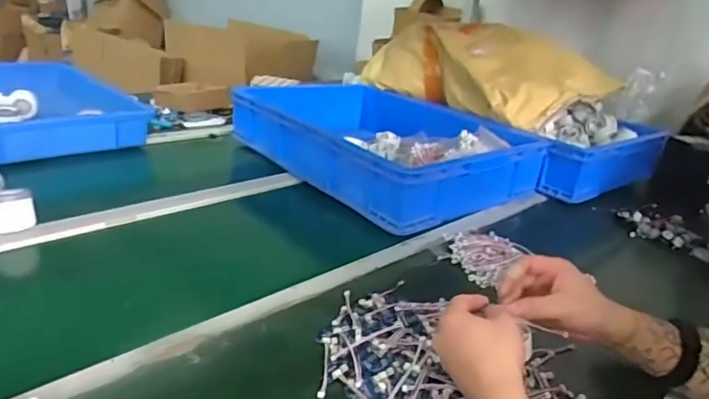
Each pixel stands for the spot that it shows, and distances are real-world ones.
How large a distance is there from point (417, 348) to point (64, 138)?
2.735 ft

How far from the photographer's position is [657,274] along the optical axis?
1032 mm

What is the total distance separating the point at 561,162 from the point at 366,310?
62.3 cm

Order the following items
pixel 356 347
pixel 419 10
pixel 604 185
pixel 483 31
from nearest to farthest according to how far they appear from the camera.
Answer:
pixel 356 347, pixel 604 185, pixel 483 31, pixel 419 10

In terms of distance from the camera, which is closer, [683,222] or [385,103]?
[683,222]

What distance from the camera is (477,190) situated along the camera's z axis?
38.50 inches

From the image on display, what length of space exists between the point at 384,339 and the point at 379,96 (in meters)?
0.955

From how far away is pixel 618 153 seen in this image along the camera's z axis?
1139mm

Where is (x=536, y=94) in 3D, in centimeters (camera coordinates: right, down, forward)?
(40.2, -23.2, 117.6)

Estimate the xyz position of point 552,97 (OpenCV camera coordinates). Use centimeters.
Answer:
(42.9, -22.1, 115.5)

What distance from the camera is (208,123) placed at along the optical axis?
1.338 meters

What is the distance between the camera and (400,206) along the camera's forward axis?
86.3 centimetres

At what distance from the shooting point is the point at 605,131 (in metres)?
1.291

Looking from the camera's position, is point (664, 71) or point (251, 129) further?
point (664, 71)

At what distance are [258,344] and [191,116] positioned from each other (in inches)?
36.70

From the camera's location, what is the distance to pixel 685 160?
121.9 centimetres

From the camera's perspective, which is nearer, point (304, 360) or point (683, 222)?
point (304, 360)

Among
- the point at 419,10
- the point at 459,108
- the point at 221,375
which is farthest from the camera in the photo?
the point at 419,10

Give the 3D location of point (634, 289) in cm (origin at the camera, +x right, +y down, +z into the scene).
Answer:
(56.5, 18.2, 107.4)

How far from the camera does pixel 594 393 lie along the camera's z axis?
2.014ft

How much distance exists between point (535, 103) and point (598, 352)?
0.686 metres

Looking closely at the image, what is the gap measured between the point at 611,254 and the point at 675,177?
0.979ft

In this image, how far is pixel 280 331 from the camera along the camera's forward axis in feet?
1.965
